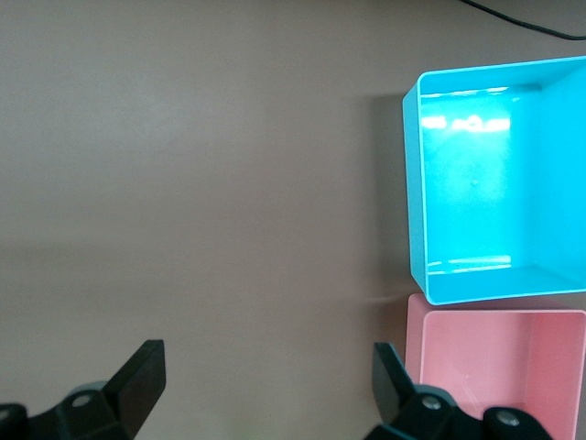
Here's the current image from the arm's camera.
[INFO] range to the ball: Not visible
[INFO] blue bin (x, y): column 413, row 183
